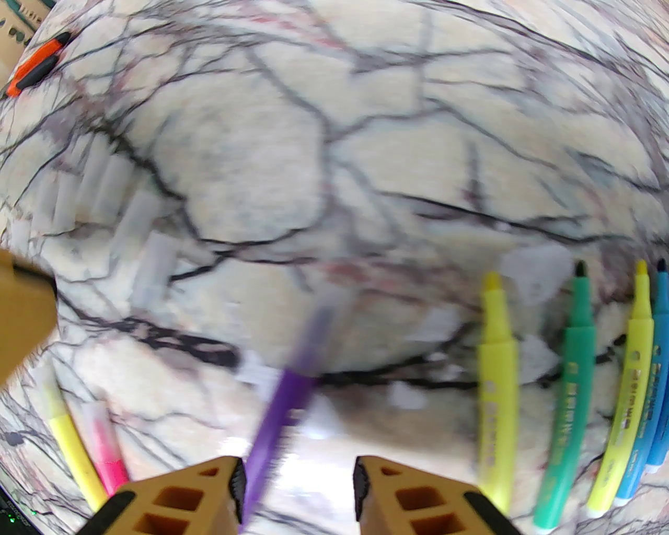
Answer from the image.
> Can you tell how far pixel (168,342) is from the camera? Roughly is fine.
6 in
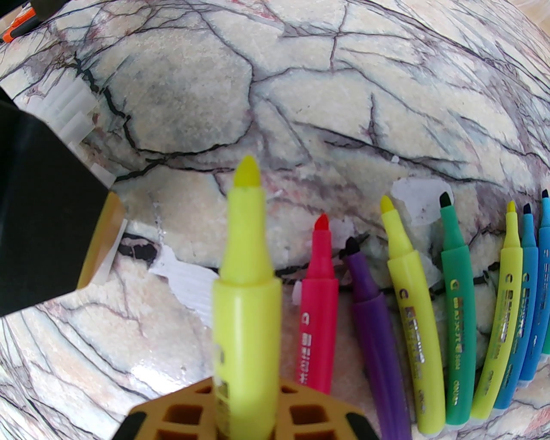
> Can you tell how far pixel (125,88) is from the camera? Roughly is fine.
6 in
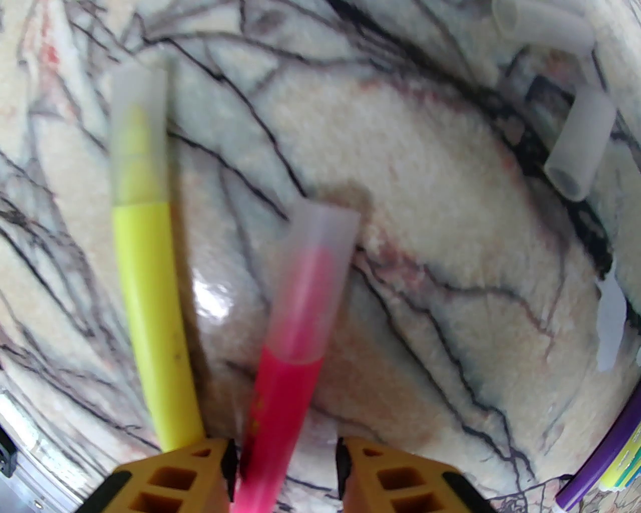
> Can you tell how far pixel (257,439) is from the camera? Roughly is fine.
3 in
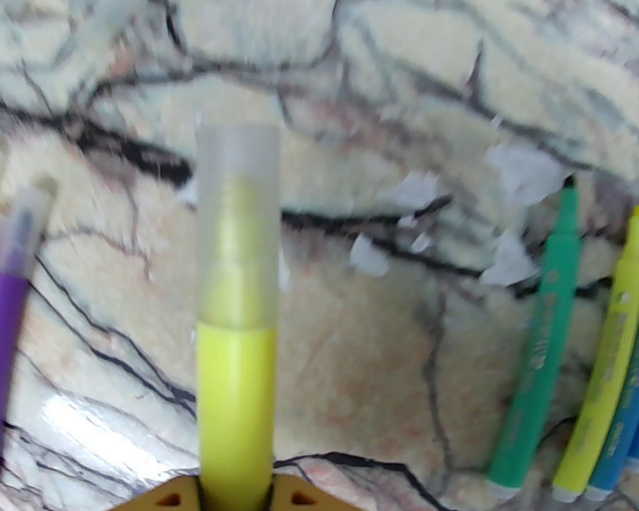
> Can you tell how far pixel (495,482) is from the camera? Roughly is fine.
6 in
